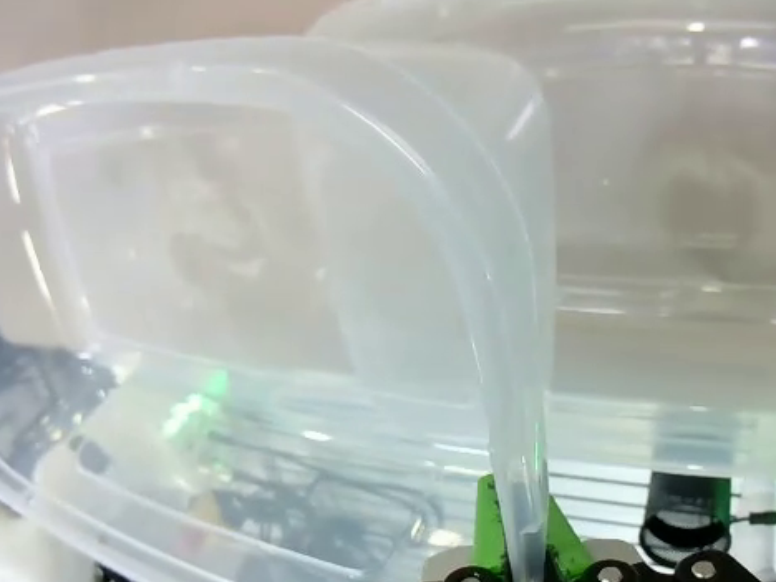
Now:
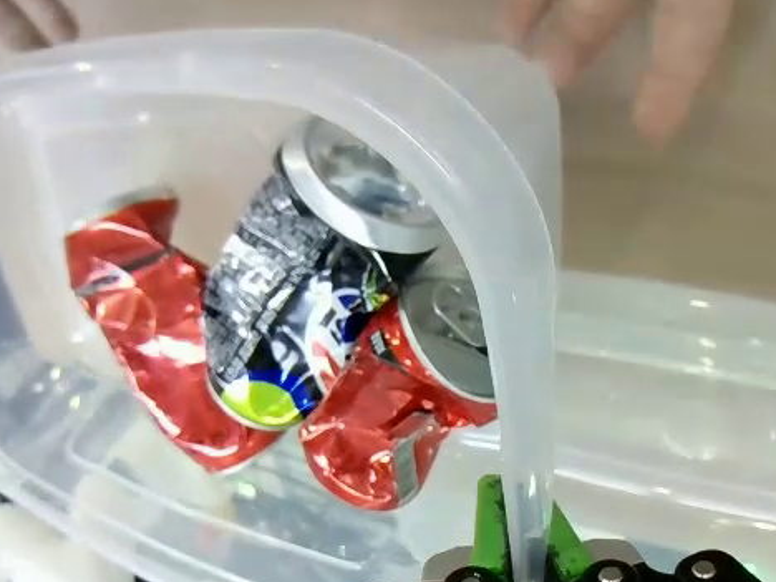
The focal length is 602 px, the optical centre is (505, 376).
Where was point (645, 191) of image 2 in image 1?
out of view
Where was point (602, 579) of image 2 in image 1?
on the gripper
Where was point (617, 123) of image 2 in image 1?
out of view
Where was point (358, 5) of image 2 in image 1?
out of view
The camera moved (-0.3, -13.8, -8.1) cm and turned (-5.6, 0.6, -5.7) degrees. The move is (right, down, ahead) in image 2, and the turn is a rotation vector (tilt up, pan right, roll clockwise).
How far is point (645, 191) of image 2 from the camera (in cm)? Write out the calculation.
Same point in image 1: out of view, so can't triangulate
Depth by eye ~ 28.4 cm
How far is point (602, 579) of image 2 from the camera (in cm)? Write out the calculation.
Same point in image 1: it moves with the camera, so can't triangulate
Depth by eye ~ 10.6 cm
